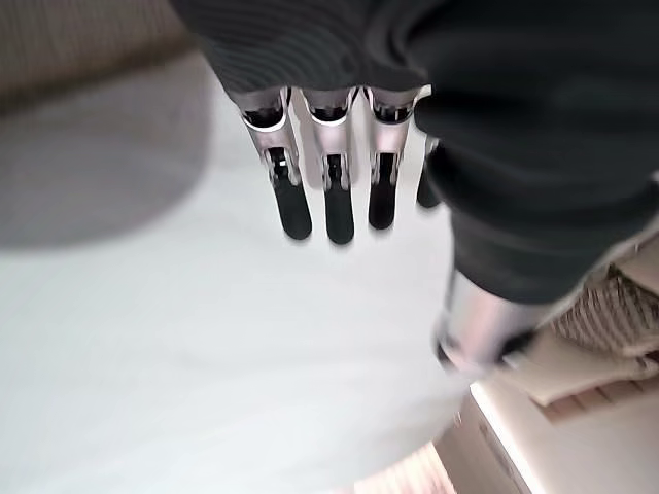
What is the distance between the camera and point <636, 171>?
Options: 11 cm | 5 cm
5 cm
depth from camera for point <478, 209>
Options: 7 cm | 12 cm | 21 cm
7 cm
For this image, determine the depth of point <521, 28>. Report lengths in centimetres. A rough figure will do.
5 cm
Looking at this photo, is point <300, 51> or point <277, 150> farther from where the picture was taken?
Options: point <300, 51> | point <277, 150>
point <277, 150>
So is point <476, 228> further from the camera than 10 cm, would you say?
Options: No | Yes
No
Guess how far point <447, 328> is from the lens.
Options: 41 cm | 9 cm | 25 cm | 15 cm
15 cm
